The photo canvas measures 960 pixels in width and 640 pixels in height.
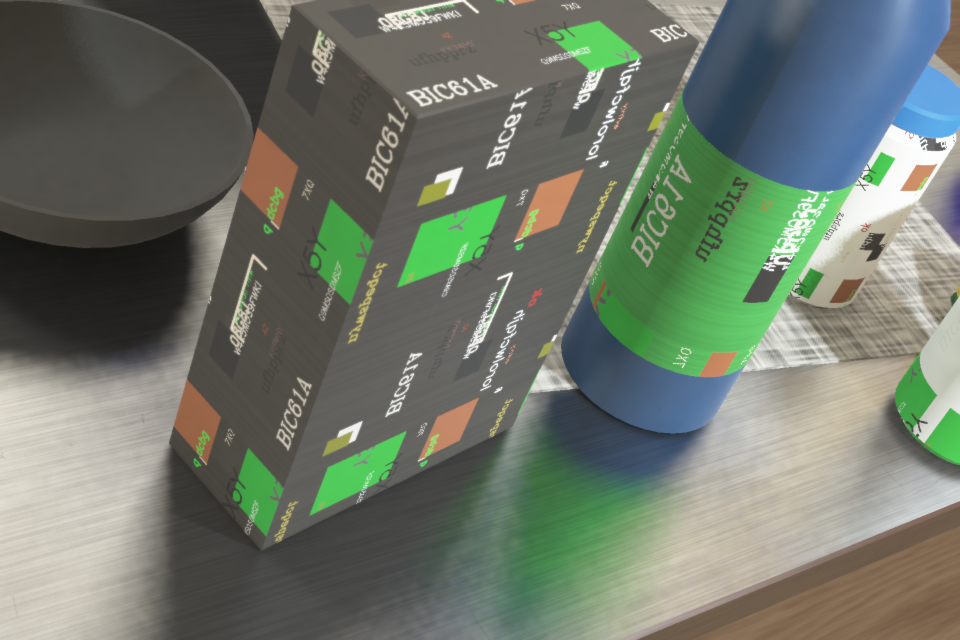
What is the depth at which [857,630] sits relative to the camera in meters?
1.689

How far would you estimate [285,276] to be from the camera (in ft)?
1.809

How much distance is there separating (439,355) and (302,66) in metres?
0.146

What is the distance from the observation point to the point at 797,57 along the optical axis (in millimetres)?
615

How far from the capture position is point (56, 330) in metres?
0.670

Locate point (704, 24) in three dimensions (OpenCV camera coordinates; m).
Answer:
(0.162, -0.213, 1.095)

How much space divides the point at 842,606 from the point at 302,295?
4.255ft

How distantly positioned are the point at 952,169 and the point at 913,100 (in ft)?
0.949

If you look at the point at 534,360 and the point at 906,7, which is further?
the point at 534,360

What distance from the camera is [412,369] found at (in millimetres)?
600

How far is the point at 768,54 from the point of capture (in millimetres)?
622

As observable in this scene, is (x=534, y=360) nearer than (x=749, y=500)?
Yes

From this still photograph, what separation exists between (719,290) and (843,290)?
0.643ft

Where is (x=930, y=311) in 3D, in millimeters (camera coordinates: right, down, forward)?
(269, -5, 909)

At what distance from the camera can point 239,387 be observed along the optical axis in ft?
1.944

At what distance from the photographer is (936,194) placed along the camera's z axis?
3.356ft

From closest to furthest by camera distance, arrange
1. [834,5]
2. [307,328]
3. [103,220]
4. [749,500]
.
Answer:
[307,328] < [834,5] < [103,220] < [749,500]

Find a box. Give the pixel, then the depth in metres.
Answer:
(411,238), 0.529 metres
